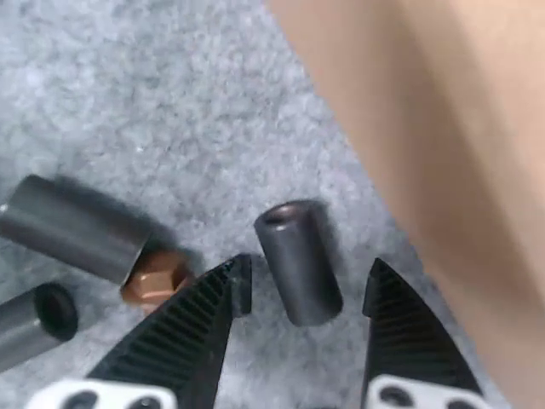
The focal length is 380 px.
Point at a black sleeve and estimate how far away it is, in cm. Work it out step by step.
Position in the image: (298, 260)
Edge pixels: (285, 202), (321, 324)
Apparent span = √((321 - 285)² + (324 - 202)²) = 127 px
Real span ≈ 3.8 cm
Distance = focal length × real span / apparent span = 380 × 3.8 / 127 = 11.4 cm
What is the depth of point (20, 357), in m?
0.106
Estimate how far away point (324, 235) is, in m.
0.125
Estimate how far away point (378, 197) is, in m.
0.123
